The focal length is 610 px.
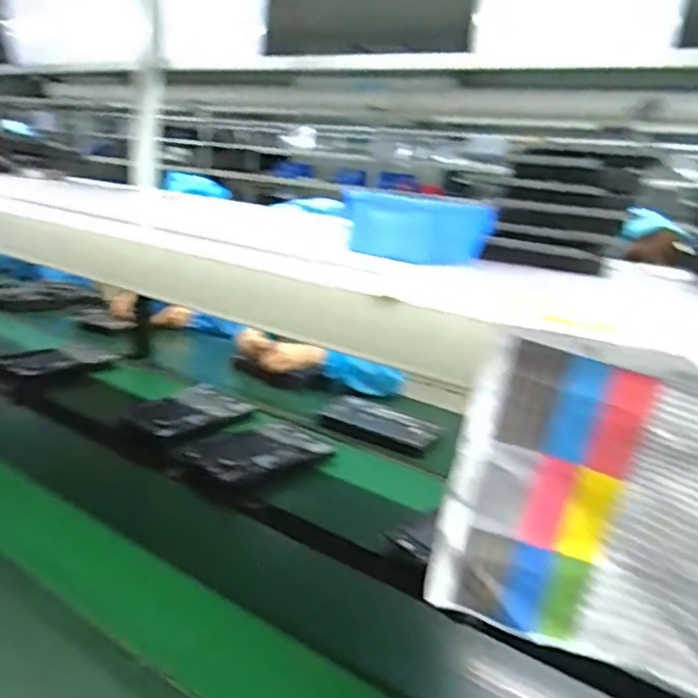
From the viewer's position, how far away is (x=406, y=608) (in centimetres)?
77.2

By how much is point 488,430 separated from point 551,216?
1.475ft

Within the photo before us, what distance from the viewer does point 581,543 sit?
392mm

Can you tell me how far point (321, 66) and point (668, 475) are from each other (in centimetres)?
117.9

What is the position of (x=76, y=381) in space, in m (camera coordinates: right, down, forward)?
(-0.660, 0.080, 1.483)

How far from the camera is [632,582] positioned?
1.257 feet

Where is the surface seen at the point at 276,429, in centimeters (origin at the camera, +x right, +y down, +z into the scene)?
(-16.0, 17.9, 135.4)

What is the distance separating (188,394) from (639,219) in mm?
1060

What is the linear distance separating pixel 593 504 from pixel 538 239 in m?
0.44

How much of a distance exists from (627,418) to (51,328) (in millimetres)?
1974

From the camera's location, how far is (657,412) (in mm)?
345

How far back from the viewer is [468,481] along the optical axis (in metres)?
0.40

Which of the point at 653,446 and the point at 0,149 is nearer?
the point at 653,446

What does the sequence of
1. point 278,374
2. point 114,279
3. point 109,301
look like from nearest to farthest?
point 114,279 < point 278,374 < point 109,301

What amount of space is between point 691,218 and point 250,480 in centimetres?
80.8

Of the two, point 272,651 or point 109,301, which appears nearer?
point 272,651

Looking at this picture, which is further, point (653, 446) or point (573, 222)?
point (573, 222)

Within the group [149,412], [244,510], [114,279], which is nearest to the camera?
[114,279]

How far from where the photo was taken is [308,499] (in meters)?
1.10

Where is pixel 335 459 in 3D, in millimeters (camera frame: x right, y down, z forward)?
(-28, 230, 1273)

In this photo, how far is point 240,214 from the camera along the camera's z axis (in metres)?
1.45

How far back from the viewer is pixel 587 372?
35.9 centimetres

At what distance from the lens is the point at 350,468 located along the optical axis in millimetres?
1262
